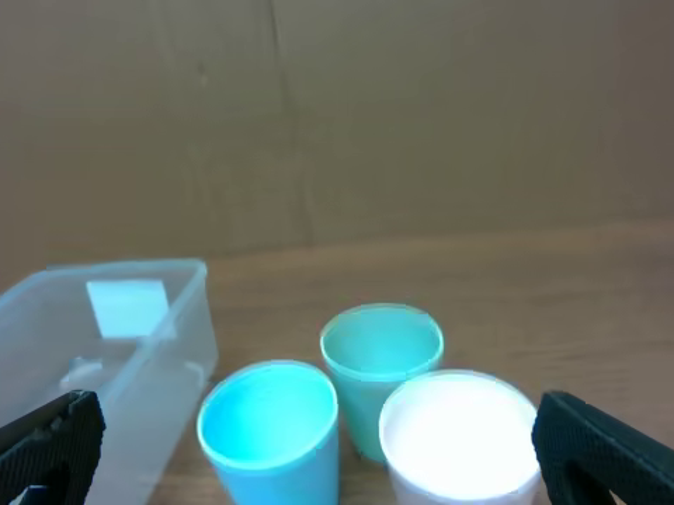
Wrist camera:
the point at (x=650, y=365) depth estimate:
360 mm
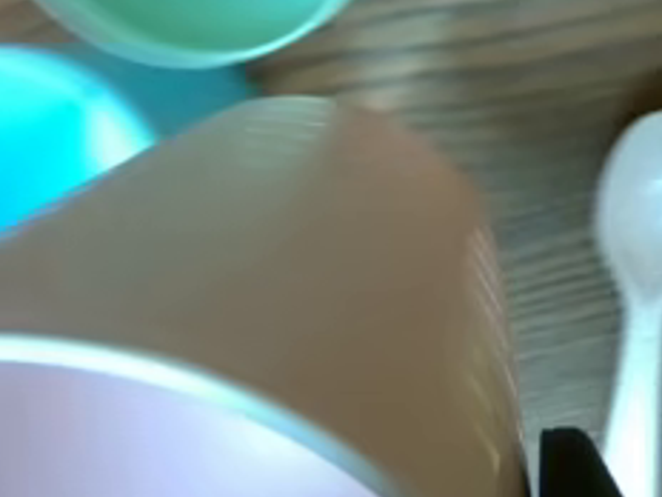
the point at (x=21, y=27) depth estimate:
288 mm
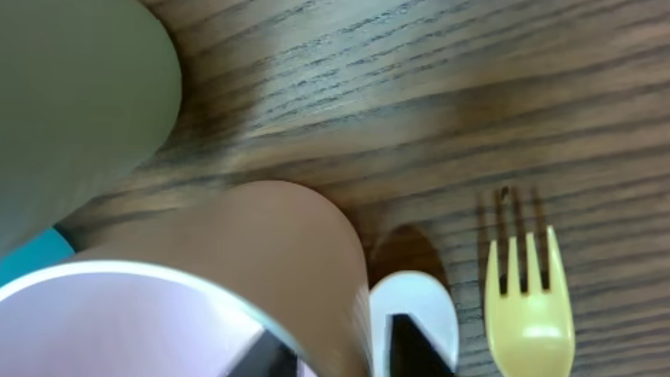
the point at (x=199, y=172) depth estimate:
151 mm
